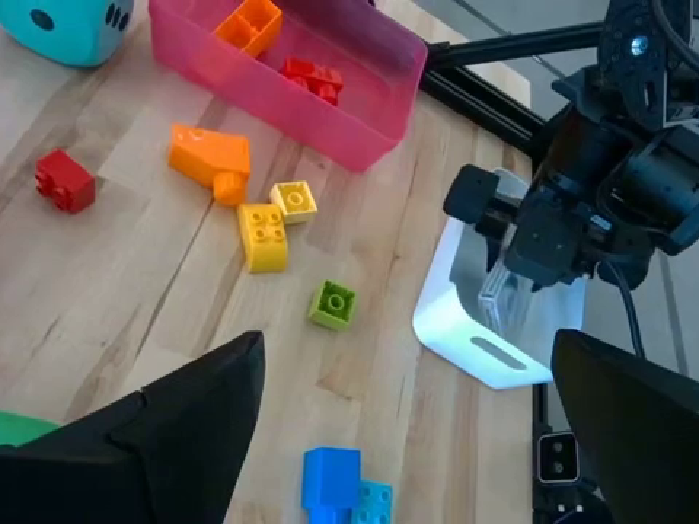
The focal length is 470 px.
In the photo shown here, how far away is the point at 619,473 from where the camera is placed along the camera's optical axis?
8.1 cm

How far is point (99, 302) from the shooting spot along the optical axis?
336 millimetres

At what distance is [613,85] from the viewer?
31.0 centimetres

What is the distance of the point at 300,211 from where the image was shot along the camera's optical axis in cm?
42.0

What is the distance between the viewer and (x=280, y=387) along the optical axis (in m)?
0.366

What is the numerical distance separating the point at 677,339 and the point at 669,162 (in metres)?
2.275

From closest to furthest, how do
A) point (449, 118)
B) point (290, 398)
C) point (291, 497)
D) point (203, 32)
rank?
point (291, 497), point (290, 398), point (203, 32), point (449, 118)

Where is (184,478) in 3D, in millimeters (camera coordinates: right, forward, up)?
(-25, 71, -32)

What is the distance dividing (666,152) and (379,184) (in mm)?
271

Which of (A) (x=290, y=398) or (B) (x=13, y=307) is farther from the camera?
(A) (x=290, y=398)

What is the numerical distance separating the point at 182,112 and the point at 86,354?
231mm

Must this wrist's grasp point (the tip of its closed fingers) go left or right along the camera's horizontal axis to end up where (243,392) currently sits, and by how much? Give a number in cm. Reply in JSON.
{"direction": "left", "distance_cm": 3.6}

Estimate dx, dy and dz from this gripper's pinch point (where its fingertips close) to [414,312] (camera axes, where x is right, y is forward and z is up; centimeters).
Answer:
(4.8, 34.6, -2.9)

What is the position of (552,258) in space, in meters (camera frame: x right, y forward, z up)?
(0.159, 0.362, 0.003)

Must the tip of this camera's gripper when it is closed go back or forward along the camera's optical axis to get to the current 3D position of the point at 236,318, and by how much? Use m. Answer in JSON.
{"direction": "forward", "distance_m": 0.266}

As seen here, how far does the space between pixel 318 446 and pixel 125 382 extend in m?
0.144

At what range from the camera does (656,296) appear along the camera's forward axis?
2204mm

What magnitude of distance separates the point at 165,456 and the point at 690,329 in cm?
271.7

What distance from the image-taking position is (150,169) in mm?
398

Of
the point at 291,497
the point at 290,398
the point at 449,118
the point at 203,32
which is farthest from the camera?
the point at 449,118

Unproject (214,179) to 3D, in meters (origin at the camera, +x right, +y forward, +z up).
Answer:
(-0.112, 0.400, 0.069)

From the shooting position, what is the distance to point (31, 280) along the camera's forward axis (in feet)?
1.063

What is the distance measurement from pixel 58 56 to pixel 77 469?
0.445 meters

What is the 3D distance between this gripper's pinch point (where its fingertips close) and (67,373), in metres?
0.286

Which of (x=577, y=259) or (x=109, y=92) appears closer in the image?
(x=577, y=259)

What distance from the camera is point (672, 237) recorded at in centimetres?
31.0

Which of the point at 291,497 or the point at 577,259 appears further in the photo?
the point at 577,259
